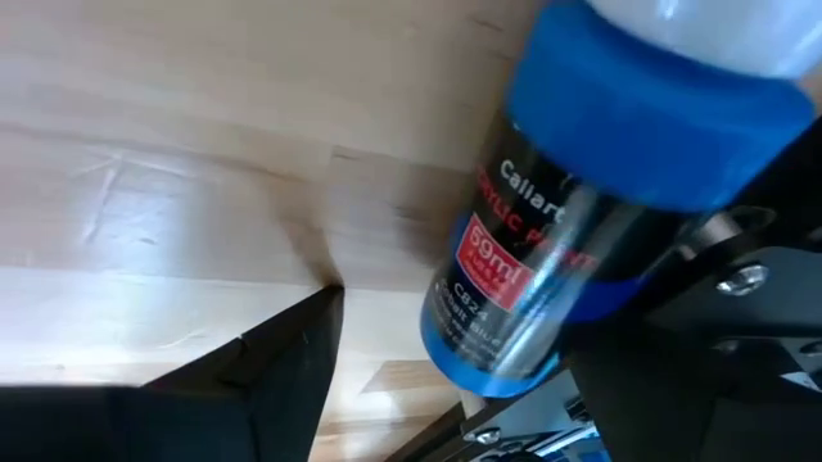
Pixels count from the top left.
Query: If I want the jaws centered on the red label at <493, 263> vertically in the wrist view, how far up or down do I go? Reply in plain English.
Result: The gripper's vertical error to the red label at <493, 263>, expressed in its own frame, is 0.025 m up.
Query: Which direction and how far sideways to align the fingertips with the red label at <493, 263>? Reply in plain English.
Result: The lateral shift required before the jaws line up with the red label at <493, 263> is 0.004 m right.
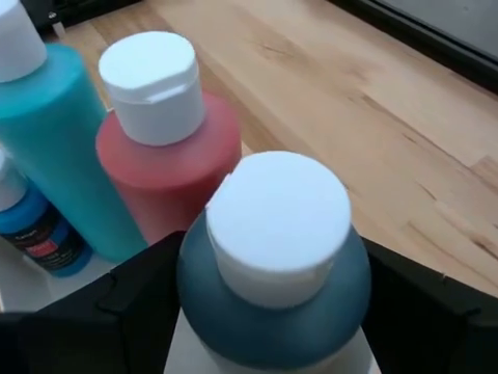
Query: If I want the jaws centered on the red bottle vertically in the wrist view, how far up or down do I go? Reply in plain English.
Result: The gripper's vertical error to the red bottle, expressed in its own frame, is 0.031 m up.
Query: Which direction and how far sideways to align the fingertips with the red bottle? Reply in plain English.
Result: The lateral shift required before the jaws line up with the red bottle is 0.031 m left.
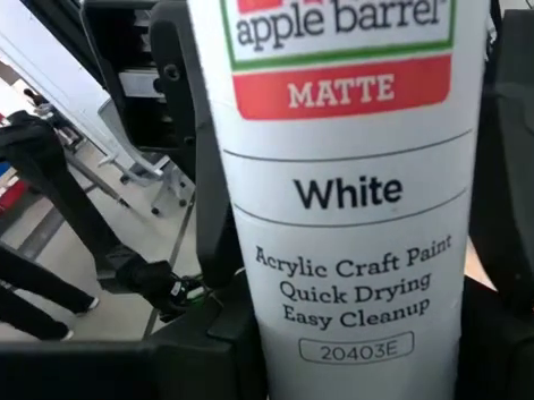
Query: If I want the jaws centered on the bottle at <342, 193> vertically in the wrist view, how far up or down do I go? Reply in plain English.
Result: The gripper's vertical error to the bottle at <342, 193>, expressed in its own frame, is 0.039 m up.
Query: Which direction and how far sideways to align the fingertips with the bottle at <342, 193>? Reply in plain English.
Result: The lateral shift required before the jaws line up with the bottle at <342, 193> is 0.006 m left.
